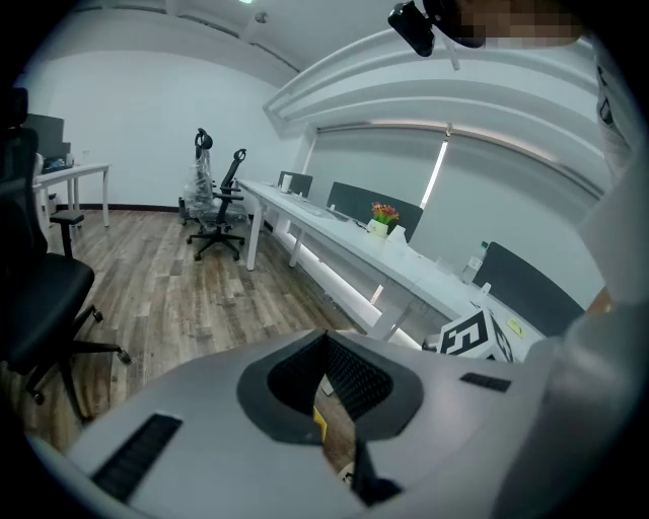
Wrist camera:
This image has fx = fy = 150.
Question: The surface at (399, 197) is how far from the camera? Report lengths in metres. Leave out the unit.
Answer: 1.166

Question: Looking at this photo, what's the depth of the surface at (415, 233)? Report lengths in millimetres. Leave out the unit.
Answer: 1086

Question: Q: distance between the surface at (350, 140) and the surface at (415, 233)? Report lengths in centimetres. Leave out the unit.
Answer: 130.8

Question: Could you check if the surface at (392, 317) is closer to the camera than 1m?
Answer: yep

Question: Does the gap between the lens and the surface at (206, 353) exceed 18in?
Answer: yep

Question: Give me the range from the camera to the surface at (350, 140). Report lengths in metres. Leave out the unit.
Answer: 1.512

